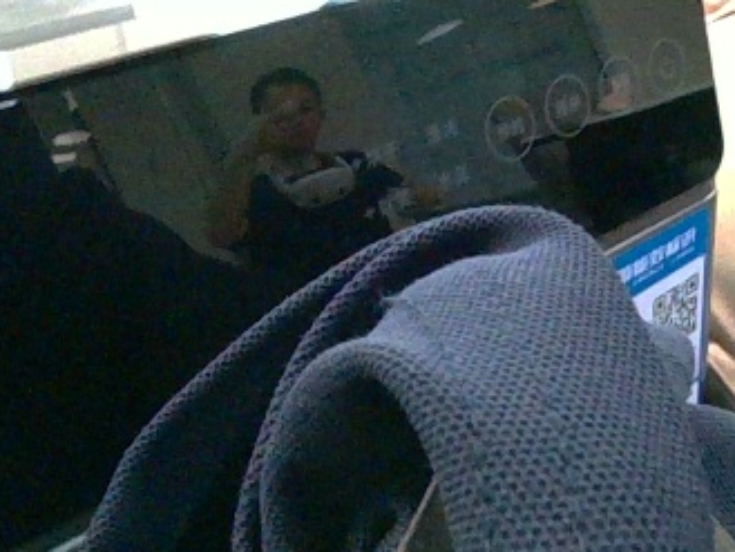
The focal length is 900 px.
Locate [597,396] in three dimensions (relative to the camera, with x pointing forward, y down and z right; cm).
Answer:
(6.9, 0.9, 1.8)

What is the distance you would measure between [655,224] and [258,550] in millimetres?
240

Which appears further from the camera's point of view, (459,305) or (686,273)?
(686,273)

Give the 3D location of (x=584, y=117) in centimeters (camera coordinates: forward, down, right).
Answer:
(27.1, -4.9, 6.7)

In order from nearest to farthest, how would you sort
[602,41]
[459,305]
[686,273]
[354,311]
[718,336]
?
[459,305] → [354,311] → [602,41] → [686,273] → [718,336]

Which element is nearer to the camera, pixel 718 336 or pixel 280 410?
pixel 280 410

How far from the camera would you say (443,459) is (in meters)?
0.067

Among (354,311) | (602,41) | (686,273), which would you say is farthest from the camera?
(686,273)

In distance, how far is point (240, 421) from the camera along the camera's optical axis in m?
0.116

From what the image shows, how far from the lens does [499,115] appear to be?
250mm

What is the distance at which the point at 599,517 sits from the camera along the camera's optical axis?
0.062 m

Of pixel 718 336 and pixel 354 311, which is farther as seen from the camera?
pixel 718 336

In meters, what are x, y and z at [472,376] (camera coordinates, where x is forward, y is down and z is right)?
(0.070, 0.008, 0.008)

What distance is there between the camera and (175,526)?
117 mm

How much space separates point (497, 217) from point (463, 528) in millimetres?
44

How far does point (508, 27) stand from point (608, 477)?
0.204 m

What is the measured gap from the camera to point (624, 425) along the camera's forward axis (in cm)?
6.8

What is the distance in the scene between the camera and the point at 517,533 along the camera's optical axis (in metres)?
0.062

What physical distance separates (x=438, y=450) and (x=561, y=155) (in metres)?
0.213

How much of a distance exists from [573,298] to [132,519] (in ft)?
0.213

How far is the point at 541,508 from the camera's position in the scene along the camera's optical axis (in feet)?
0.205

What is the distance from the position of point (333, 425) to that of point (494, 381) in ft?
0.078

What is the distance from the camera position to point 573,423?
0.218ft
